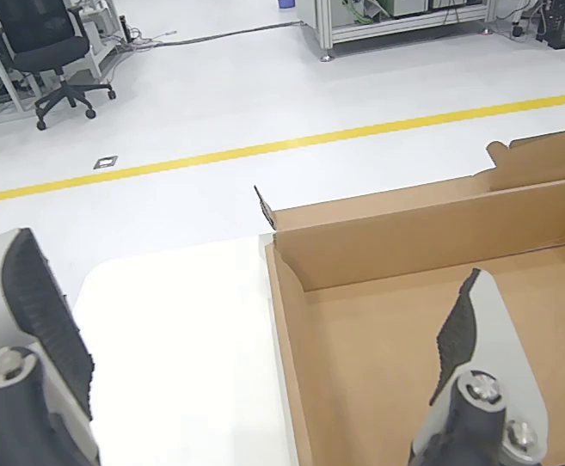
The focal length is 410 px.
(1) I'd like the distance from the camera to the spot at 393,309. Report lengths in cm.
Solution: It's about 38.0 centimetres away.
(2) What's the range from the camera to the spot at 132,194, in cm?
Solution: Roughly 199.2 centimetres.
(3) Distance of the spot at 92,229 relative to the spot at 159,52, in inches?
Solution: Just about 105.9 inches.
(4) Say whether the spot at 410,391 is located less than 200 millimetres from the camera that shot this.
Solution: no
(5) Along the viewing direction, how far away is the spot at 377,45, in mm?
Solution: Depth: 3154 millimetres.
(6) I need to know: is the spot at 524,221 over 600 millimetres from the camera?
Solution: no
